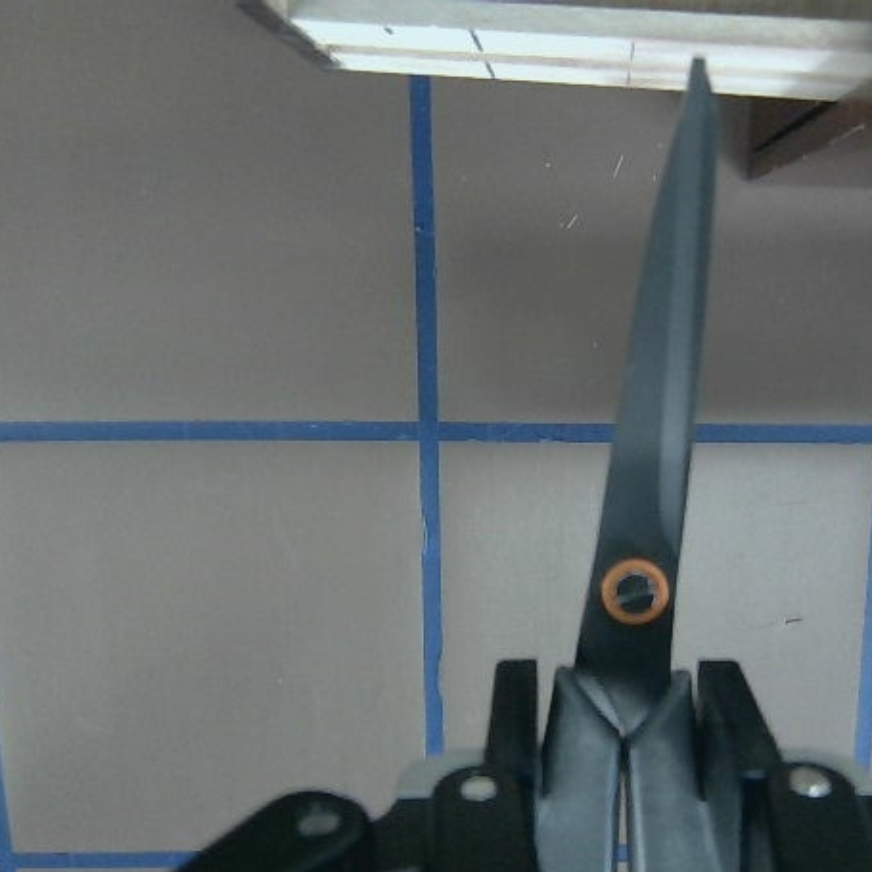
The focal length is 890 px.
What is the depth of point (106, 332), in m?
0.45
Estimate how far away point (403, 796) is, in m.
0.13
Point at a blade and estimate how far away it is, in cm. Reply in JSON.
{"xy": [625, 656], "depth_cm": 14.5}
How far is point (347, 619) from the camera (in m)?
0.48
